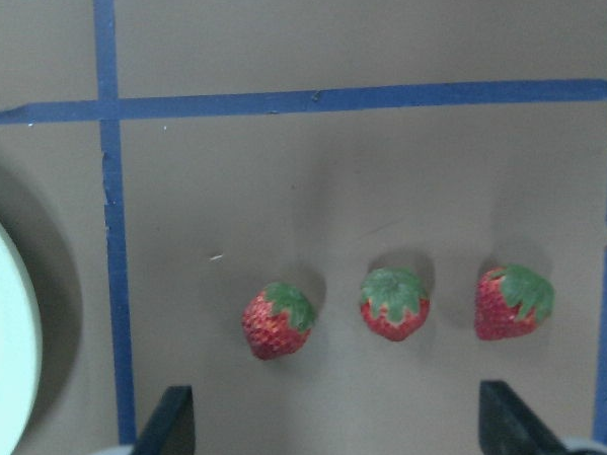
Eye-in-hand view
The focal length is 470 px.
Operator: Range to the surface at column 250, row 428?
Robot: Depth: 9.5 in.
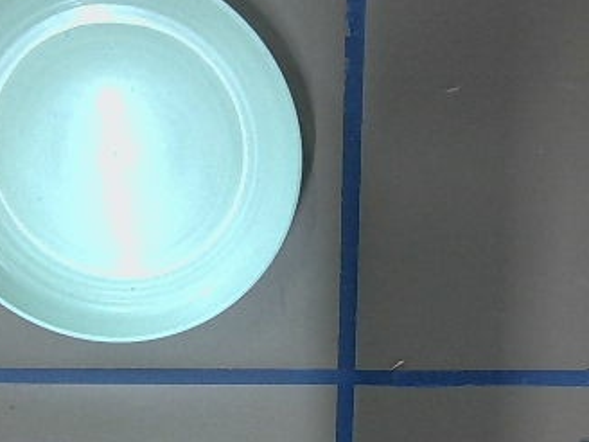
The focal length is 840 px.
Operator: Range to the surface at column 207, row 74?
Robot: Depth: 17.0 in.
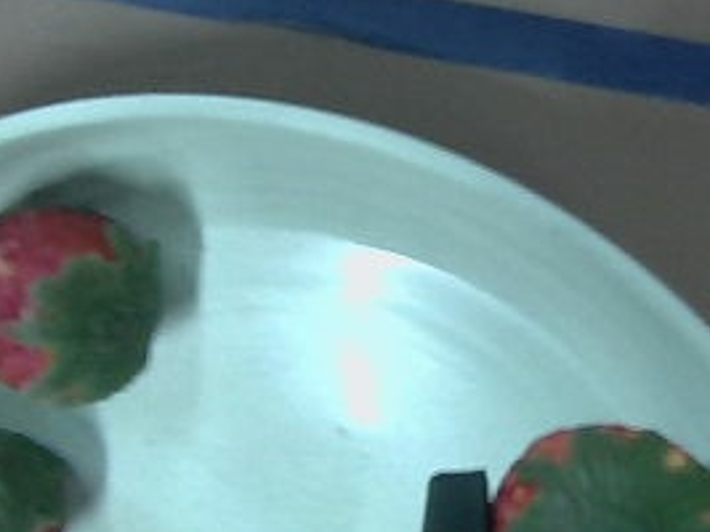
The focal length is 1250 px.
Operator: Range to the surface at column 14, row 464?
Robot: Depth: 9.0 in.
